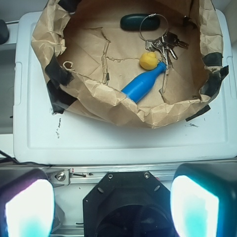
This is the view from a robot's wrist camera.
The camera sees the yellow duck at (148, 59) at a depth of 284 millimeters.
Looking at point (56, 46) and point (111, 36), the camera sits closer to point (56, 46).
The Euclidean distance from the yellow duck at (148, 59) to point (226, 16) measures 189 millimeters.
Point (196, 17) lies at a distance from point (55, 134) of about 294 millimeters.
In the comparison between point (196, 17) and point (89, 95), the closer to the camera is point (89, 95).
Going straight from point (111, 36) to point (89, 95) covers 184 millimeters.
